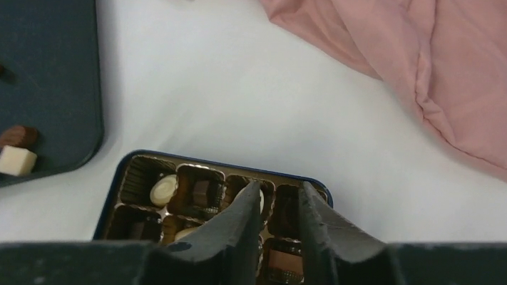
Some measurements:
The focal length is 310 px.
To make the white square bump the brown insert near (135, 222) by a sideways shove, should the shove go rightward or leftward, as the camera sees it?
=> Rightward
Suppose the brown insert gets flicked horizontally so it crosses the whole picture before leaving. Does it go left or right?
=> Right
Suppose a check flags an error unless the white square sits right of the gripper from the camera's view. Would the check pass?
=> No
